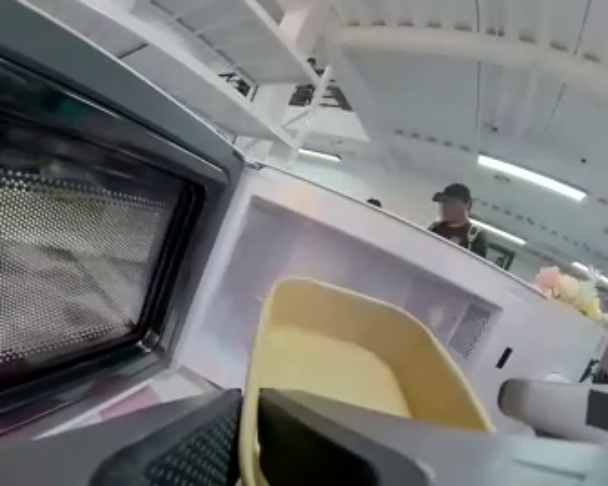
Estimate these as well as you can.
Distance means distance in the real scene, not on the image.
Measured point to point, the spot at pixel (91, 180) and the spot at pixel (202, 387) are 25.6 cm apart.
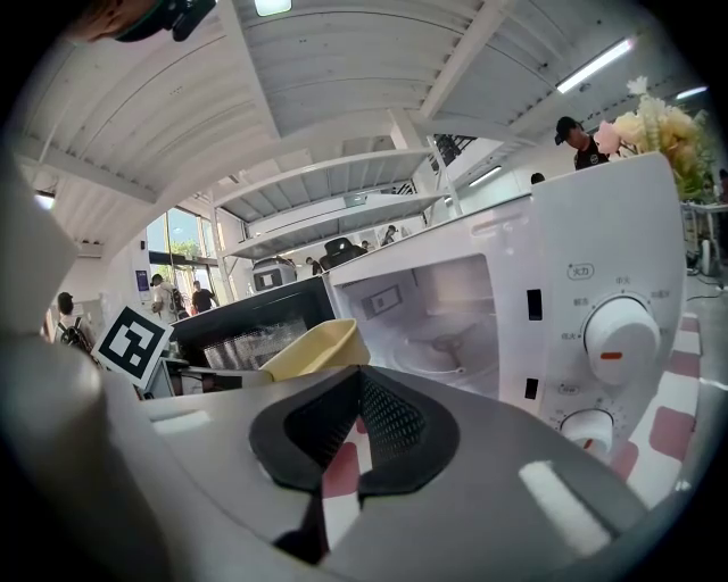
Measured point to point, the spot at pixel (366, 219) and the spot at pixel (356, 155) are 55.0 cm apart.
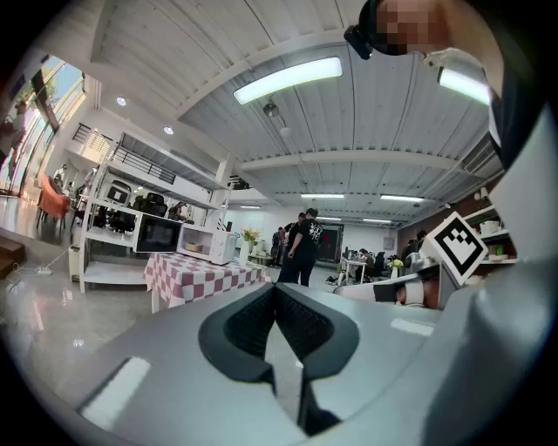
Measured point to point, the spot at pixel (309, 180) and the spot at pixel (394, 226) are 467.1 cm apart.
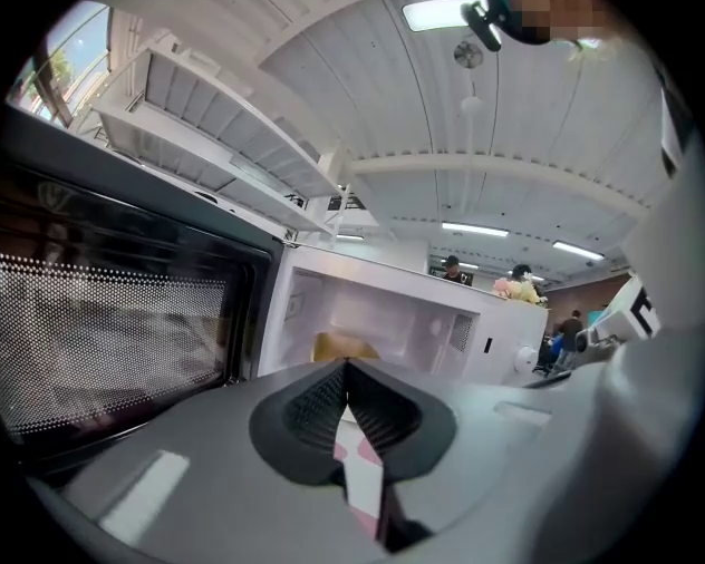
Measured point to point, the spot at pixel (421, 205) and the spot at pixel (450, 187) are 81.6 cm apart.
